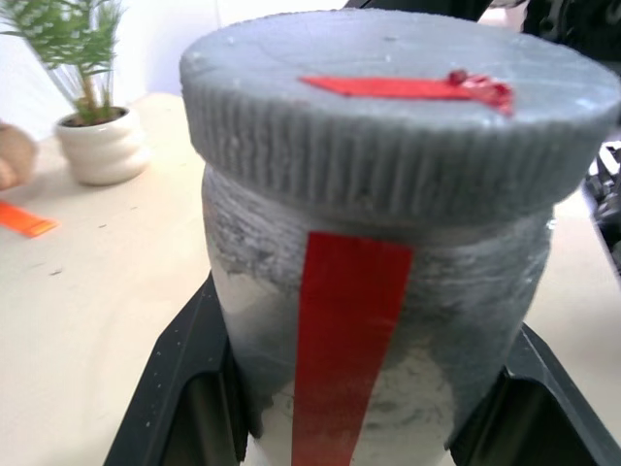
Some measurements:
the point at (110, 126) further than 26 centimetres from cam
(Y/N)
Y
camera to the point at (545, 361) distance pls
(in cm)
Approximately 6.3 centimetres.
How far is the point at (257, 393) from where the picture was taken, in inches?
I'd estimate 2.5 inches.
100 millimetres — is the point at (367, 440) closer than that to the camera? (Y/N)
Y
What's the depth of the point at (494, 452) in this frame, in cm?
Estimated at 6.4 centimetres.
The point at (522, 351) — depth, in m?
About 0.063 metres.
